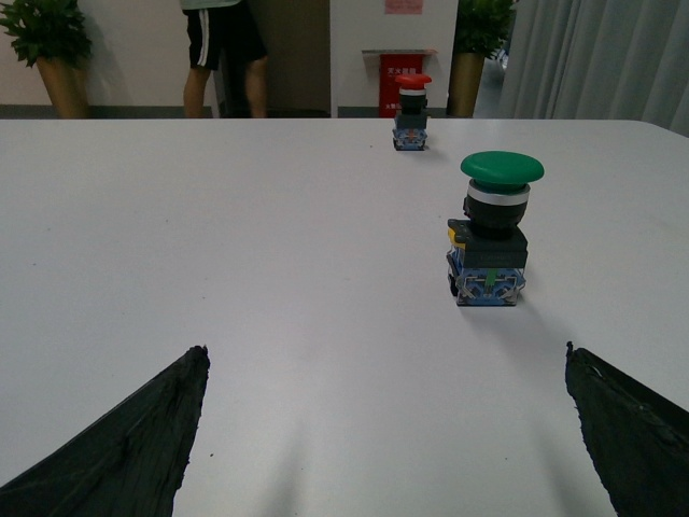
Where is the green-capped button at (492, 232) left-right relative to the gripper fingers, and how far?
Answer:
Right: 2.7 in.
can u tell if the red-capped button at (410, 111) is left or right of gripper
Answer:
Right.
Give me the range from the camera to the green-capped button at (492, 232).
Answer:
8.6 in.
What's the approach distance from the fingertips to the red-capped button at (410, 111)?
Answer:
16.1 in.
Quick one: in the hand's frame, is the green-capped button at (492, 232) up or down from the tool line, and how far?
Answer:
Down: 1.0 in.
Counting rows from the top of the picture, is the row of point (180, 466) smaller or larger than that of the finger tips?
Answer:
Larger.
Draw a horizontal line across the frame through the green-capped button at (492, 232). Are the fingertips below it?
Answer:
Yes.
